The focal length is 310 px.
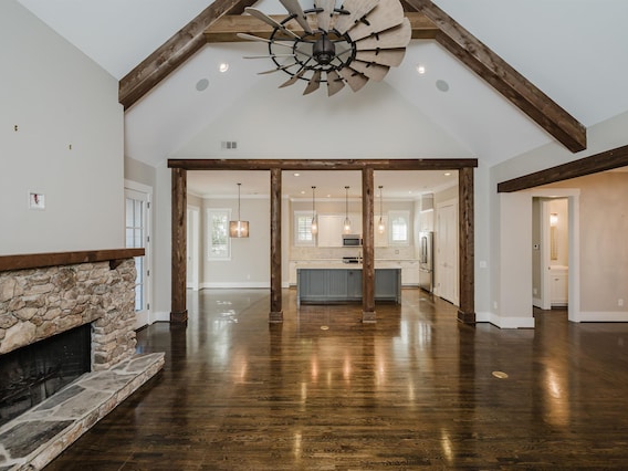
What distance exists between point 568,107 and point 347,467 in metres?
4.39

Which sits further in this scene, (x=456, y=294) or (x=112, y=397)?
(x=456, y=294)

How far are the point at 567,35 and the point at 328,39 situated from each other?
235 centimetres

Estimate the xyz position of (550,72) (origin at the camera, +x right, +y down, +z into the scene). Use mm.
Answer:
(2635, -1820, 3425)

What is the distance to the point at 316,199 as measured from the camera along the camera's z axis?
31.7 ft

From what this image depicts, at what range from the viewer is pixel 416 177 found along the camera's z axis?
6.92 meters

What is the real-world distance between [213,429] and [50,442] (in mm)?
1092

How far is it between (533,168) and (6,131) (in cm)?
601

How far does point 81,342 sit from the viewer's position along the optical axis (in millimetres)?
3149

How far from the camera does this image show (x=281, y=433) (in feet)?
7.93

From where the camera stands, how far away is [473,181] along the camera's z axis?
217 inches

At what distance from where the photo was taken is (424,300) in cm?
744

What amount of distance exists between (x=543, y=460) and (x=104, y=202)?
4.56 metres

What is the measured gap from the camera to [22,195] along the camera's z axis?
2.47 metres

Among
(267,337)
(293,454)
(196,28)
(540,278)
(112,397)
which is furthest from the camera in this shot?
(540,278)

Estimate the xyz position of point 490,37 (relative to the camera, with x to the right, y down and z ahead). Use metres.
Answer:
(2.04, -2.30, 3.55)

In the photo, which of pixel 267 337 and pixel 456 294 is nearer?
pixel 267 337

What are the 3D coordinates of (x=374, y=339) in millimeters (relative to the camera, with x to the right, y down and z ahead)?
(905, 1567, 4585)

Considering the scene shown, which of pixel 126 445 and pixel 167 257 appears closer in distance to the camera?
pixel 126 445

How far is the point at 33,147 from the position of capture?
8.43 ft

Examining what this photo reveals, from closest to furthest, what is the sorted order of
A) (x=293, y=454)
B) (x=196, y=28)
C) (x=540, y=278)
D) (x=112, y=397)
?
(x=293, y=454) < (x=112, y=397) < (x=196, y=28) < (x=540, y=278)

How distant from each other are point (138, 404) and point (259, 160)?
3.97m

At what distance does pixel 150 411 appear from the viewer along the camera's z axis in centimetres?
271
